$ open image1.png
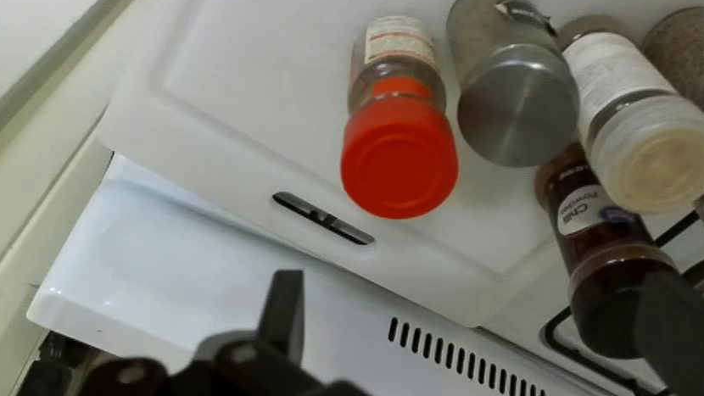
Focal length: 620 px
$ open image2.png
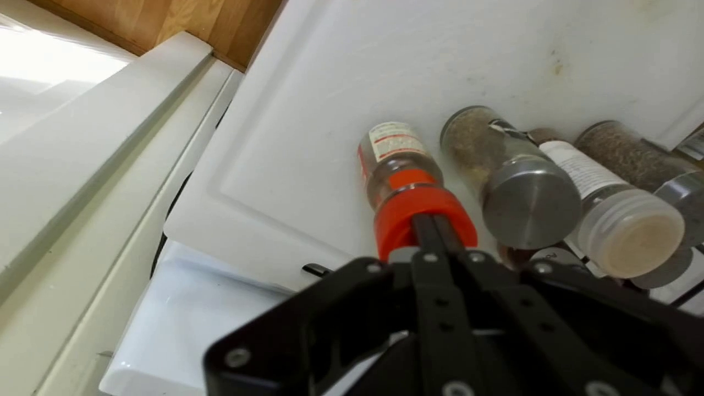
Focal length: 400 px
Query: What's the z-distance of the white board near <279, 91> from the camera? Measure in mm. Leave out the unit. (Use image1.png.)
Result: 336
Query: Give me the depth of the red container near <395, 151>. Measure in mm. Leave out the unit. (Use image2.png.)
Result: 214
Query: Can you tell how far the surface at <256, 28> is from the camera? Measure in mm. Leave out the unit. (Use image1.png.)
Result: 317
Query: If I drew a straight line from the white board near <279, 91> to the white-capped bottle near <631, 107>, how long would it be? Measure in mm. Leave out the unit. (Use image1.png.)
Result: 176
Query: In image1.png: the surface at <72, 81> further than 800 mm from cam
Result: nope
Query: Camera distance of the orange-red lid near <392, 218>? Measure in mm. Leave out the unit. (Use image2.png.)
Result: 169
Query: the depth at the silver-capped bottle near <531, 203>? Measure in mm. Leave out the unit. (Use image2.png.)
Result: 187
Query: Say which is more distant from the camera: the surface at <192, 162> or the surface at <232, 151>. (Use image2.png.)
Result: surface at <192, 162>
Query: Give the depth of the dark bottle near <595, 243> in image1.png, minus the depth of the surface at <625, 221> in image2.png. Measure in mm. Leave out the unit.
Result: 98
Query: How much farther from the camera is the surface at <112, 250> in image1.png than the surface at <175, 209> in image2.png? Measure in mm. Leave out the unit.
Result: 99
